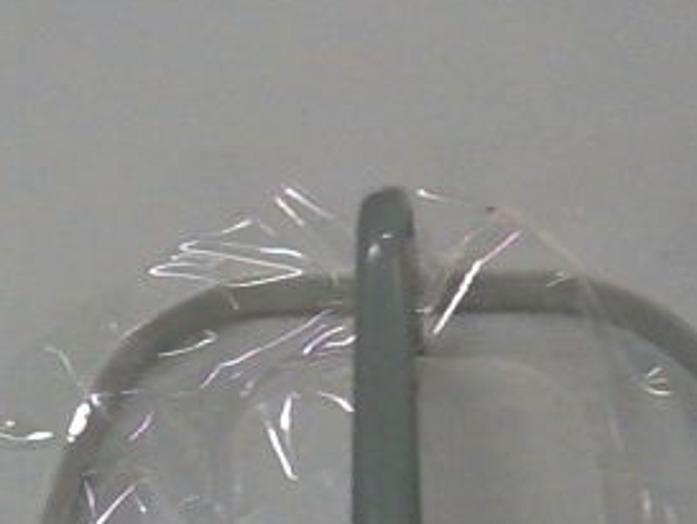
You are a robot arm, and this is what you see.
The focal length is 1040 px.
The z-distance from the camera to the spot at (675, 177) is 0.155 m.
Seen from the camera, the spot at (57, 175) lies at a depth of 0.159 m.
The distance of the spot at (266, 223) from the spot at (642, 8) is about 0.073 m.
In this image, the spot at (642, 8) is behind the spot at (98, 507) by roughly 0.042 m.
Measured from the camera, the farther of the spot at (93, 489) and the spot at (266, 223) is the spot at (266, 223).
The spot at (317, 400) is at a depth of 0.150 m.
